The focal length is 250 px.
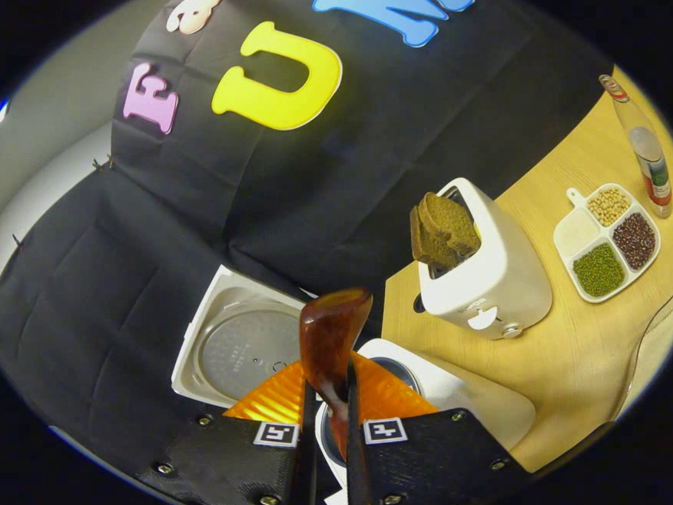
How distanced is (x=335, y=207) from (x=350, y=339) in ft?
2.007

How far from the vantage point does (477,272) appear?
8.76 inches

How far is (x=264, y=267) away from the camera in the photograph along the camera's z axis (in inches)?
34.89

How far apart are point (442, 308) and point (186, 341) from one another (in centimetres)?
31.2

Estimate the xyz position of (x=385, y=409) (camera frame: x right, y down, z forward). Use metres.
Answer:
(0.021, 0.075, 0.083)

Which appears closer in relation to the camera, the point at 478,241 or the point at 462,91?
the point at 478,241

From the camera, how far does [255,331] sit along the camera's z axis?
29.1cm

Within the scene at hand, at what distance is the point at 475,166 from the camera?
1.696ft

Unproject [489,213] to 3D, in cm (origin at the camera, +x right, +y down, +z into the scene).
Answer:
(18.3, -5.2, 25.1)

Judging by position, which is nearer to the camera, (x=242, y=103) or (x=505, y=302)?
(x=505, y=302)

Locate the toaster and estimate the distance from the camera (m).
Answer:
(487, 276), 0.209 m

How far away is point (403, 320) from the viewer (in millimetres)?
555

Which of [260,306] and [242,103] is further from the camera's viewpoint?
[242,103]

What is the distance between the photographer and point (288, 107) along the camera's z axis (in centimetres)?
47.8

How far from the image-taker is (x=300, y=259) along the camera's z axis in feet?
2.745

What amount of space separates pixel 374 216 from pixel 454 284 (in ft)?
1.511

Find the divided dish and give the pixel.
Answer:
(606, 241)

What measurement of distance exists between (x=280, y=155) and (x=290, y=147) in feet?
0.134

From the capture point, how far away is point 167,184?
0.702m
